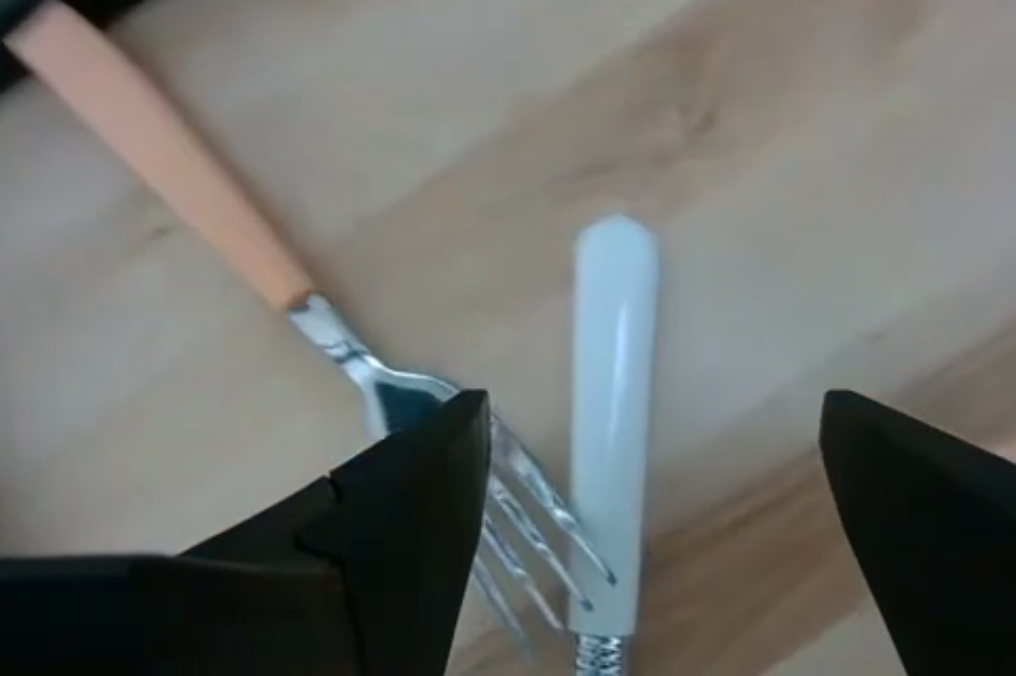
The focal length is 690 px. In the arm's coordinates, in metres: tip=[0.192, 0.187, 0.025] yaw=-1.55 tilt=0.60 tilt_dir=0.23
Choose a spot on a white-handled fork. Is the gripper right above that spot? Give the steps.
White-handled fork: pixel (613, 412)
Going straight down, the gripper lands at: (667, 433)
Gap right in the image ≈ -0.012 m
Gap up in the image ≈ 0.004 m
Image right, in the arm's axes = (cos(yaw), sin(yaw)) = (cos(-1.55), sin(-1.55)) = (0.021, -1.000)
Image up, in the arm's axes = (-sin(yaw), cos(yaw)) = (1.000, 0.021)
Move = gap right × image right + gap up × image up = -0.012 × (0.021, -1.000) + 0.004 × (1.000, 0.021) = (0.004, 0.012) m
New position = tip + move = (0.192, 0.187) + (0.004, 0.012) = (0.196, 0.199) m
Length of the move = √(0.004² + 0.012²) = 0.013 m
Lined up (within 0.02 m)? 0.013 < 0.02, so yes
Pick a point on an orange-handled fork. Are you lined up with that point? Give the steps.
Orange-handled fork: pixel (163, 127)
Going straight down, the gripper lands at: (667, 433)
Gap right in the image ≈ -0.124 m
Gap up in the image ≈ 0.077 m
Image right, in the arm's axes = (cos(yaw), sin(yaw)) = (cos(-1.55), sin(-1.55)) = (0.021, -1.000)
Image up, in the arm's axes = (-sin(yaw), cos(yaw)) = (1.000, 0.021)
Move = gap right × image right + gap up × image up = -0.124 × (0.021, -1.000) + 0.077 × (1.000, 0.021) = (0.074, 0.126) m
New position = tip + move = (0.192, 0.187) + (0.074, 0.126) = (0.266, 0.313) m
Length of the move = √(0.074² + 0.126²) = 0.146 m
Lined up (within 0.02 m)? 0.146 ≥ 0.02, so no
